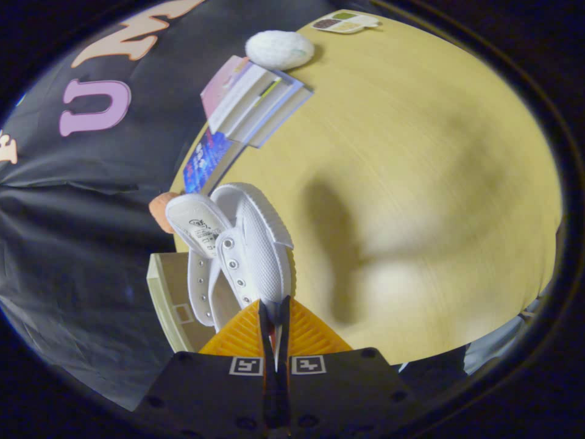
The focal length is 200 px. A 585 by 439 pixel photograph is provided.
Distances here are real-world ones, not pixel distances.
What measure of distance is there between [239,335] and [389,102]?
0.327 m

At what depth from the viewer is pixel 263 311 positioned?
0.117 meters

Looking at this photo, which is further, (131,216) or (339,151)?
(131,216)

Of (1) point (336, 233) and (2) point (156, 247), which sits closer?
(1) point (336, 233)

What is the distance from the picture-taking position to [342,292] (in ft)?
0.850

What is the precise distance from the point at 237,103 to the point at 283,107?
77mm

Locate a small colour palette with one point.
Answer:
(344, 22)

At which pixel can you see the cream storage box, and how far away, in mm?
[173,305], 254 mm

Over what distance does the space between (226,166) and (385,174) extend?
13.56 inches

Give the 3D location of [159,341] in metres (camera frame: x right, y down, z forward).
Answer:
(-0.498, 0.534, 0.492)

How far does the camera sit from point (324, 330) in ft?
0.312

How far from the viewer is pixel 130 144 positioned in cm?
54.6

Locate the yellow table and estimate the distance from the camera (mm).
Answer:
[417, 183], 199 mm

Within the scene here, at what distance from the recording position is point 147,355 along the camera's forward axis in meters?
0.416

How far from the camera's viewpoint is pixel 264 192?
36.3 cm

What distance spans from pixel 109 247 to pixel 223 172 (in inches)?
25.15

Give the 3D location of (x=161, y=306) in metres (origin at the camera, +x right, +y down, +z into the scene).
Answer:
(-0.317, 0.243, 0.368)

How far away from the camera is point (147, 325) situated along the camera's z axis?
1.637 ft

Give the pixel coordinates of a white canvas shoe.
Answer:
(247, 244)

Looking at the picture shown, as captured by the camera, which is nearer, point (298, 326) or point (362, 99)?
point (298, 326)

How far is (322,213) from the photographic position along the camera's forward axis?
0.936 ft

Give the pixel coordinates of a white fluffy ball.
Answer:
[279, 49]
